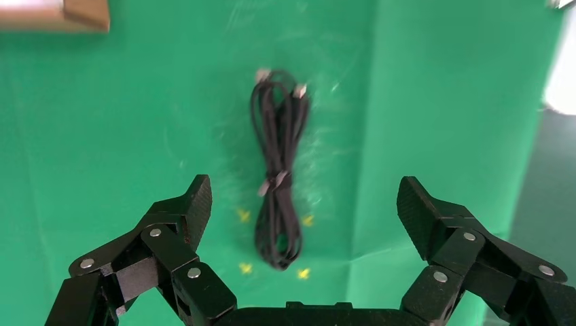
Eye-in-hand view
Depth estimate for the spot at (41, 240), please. Close to 31.3 cm.
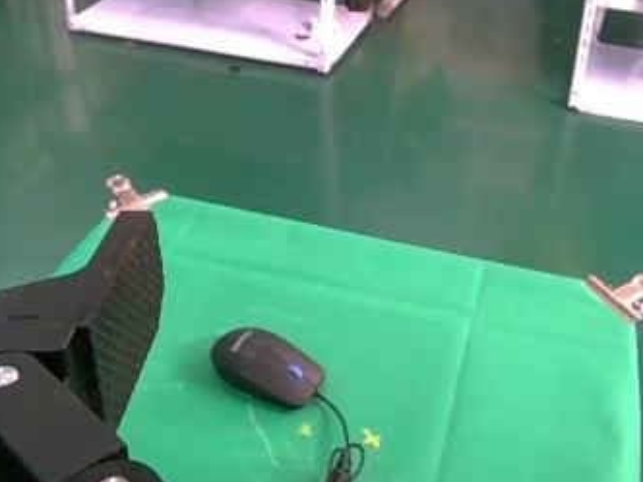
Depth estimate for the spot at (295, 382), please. Close to 74.8 cm.
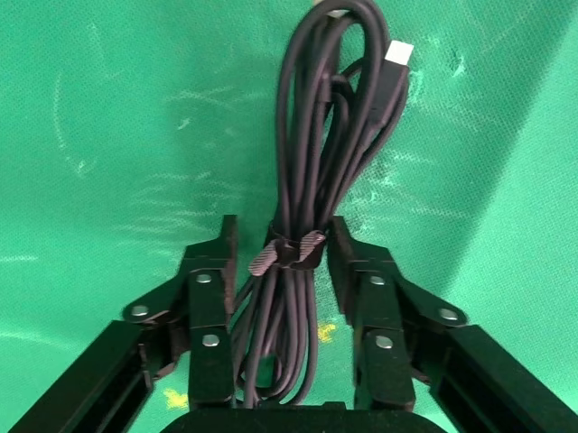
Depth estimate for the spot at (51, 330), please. Close to 18.4 cm.
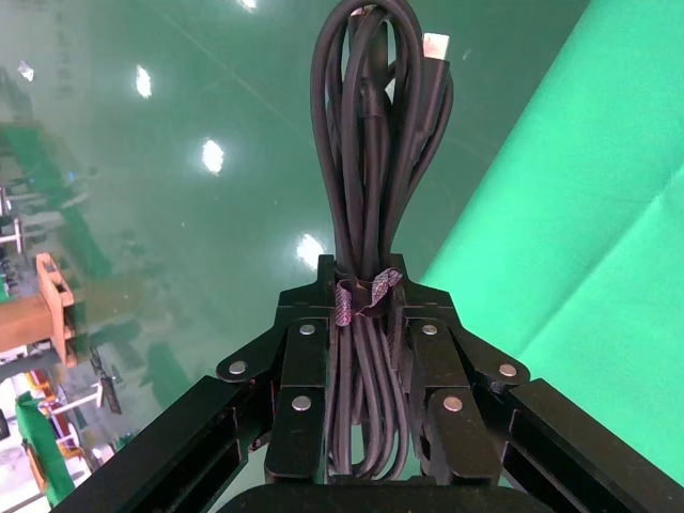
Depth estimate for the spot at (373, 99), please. Close to 13.6 cm.
